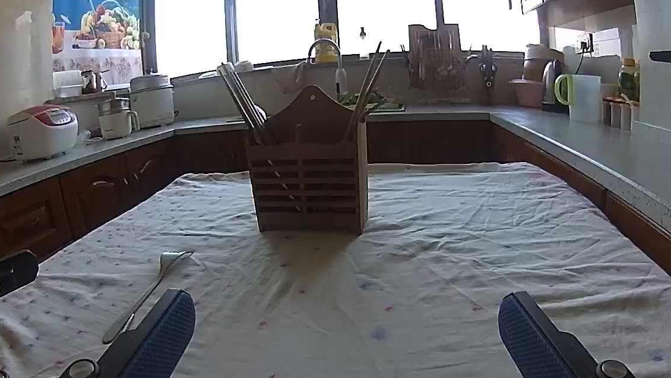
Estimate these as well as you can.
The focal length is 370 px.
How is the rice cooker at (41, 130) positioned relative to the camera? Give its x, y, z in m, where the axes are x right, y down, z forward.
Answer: (-1.148, -0.210, 1.022)
